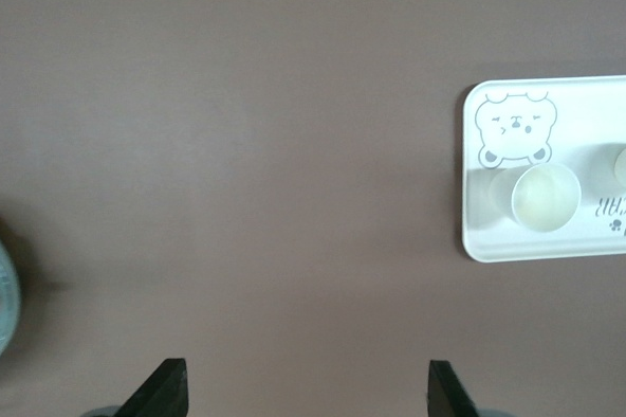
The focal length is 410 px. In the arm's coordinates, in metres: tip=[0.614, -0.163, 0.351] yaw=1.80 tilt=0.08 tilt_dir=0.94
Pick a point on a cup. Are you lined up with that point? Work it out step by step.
Cup: pixel (539, 196)
Going straight down, the gripper lands at: (311, 235)
Gap right in the image ≈ 0.275 m
Gap up in the image ≈ 0.047 m
Image right, in the arm's axes = (cos(yaw), sin(yaw)) = (cos(1.80), sin(1.80)) = (-0.227, 0.974)
Image up, in the arm's axes = (-sin(yaw), cos(yaw)) = (-0.974, -0.227)
Move = gap right × image right + gap up × image up = 0.275 × (-0.227, 0.974) + 0.047 × (-0.974, -0.227) = (-0.108, 0.257) m
Target = tip + move = (0.614, -0.163) + (-0.108, 0.257) = (0.506, 0.094) m
Length of the move = √((-0.108)² + 0.257²) = 0.279 m
Lined up (within 0.02 m)? 0.279 ≥ 0.02, so no
